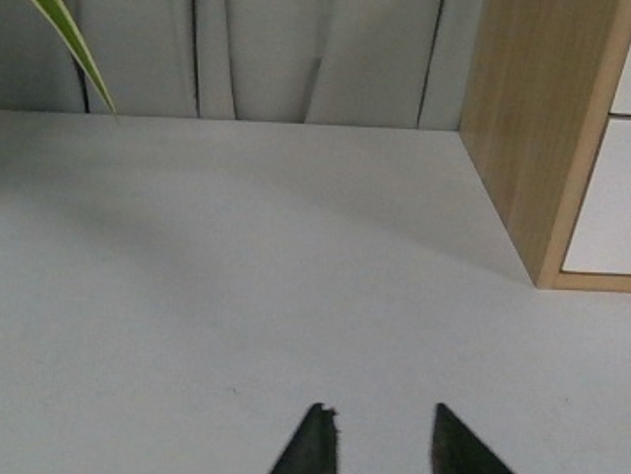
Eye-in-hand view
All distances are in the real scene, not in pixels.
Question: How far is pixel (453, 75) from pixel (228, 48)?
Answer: The distance is about 201 millimetres.

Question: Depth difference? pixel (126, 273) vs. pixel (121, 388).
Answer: 94 millimetres farther.

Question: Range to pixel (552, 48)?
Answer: About 440 millimetres from the camera.

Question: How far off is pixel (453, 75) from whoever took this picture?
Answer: About 646 millimetres from the camera.

